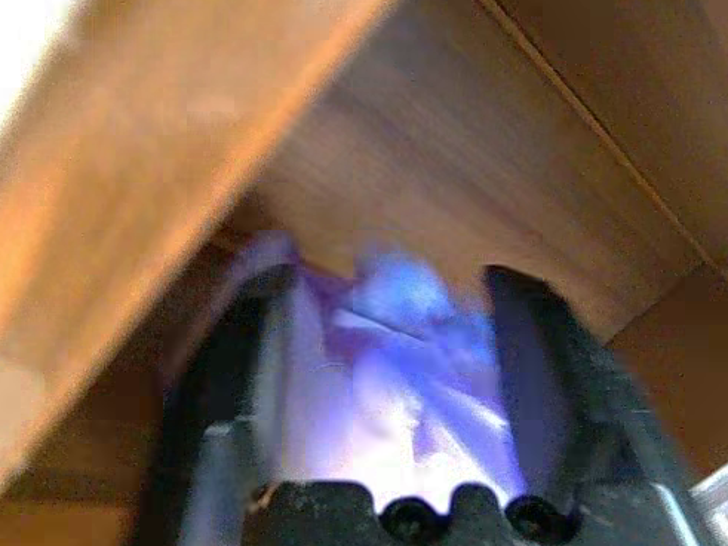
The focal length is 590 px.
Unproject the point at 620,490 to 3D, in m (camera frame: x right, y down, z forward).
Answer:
(0.029, 0.024, 0.066)

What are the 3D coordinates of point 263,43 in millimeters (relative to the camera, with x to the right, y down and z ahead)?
(-12, -28, 69)

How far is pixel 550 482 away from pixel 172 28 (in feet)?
0.27

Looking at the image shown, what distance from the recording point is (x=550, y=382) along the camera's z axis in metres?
0.08

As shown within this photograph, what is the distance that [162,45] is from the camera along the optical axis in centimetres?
7.9

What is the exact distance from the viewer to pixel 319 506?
0.211 ft

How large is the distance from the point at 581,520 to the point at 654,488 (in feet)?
0.03

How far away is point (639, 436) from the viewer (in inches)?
2.87

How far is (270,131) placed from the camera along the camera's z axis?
0.226 ft

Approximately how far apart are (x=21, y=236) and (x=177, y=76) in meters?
0.04

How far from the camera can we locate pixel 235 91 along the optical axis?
7.1 cm

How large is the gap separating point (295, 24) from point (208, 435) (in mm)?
51

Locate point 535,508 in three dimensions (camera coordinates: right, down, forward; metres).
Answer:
(0.019, 0.027, 0.067)

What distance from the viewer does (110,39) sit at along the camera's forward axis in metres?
0.09

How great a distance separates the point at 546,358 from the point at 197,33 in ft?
0.22

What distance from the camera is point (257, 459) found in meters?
0.08

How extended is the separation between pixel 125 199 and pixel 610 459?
0.07 metres

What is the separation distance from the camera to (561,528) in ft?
0.21

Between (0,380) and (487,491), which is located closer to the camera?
(487,491)
